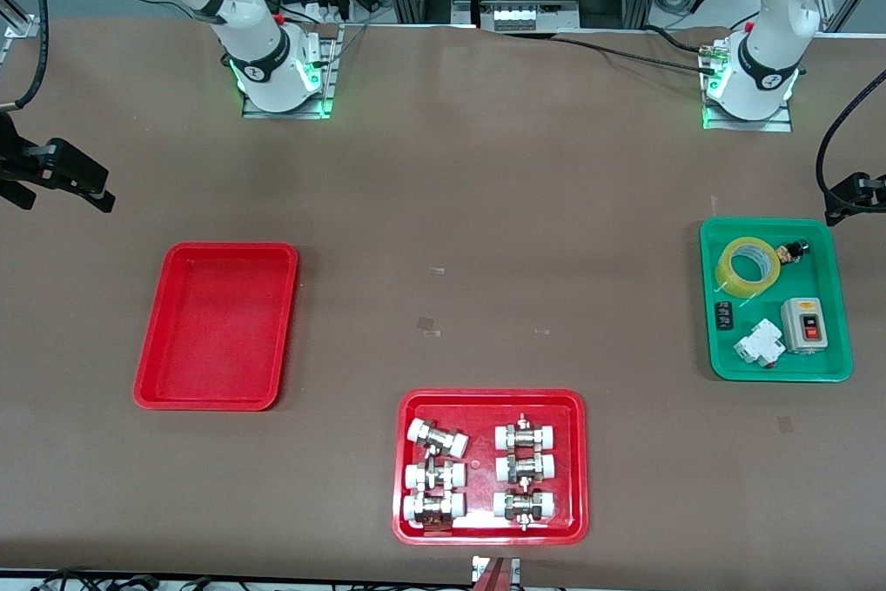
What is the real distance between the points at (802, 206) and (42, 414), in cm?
154.2
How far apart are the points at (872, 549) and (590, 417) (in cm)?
52.8
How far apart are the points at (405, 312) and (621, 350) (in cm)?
42.9
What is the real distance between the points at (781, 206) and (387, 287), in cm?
83.2
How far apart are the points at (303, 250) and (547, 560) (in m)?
0.760
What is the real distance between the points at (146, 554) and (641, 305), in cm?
99.6
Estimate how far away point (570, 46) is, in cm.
131.2
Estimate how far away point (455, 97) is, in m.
1.268
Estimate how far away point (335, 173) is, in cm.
122.2
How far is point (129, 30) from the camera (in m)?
1.339
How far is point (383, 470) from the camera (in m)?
1.019
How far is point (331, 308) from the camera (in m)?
1.121
